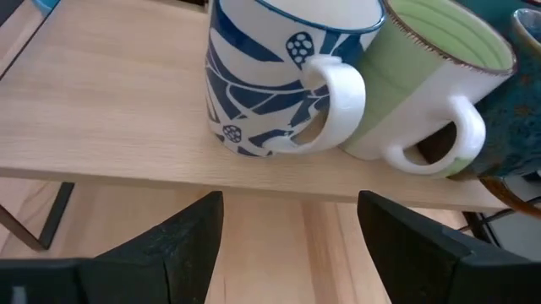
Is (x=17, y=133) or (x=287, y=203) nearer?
(x=17, y=133)

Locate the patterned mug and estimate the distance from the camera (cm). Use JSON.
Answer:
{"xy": [279, 76], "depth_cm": 12.6}

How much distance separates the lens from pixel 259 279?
288 millimetres

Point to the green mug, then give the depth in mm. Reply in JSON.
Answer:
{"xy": [427, 84], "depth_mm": 147}

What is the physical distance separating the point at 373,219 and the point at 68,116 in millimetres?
188

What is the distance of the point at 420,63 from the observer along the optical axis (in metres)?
0.142

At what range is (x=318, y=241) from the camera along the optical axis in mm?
333

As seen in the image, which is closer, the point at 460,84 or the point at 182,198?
the point at 460,84

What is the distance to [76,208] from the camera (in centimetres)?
27.6

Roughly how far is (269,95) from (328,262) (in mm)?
252

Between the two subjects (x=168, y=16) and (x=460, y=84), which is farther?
(x=168, y=16)

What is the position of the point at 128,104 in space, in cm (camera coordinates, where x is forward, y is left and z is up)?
(19.3, 9.8, 3.4)

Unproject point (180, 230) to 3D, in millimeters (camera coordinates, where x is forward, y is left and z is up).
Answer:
(70, 23, -20)

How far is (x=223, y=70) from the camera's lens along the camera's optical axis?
14.0cm

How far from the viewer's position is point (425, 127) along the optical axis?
0.575ft

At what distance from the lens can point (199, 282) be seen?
79mm

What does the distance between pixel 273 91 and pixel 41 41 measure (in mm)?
187

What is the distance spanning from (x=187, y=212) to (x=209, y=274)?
0.022 meters

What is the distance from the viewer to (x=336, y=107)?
109 mm
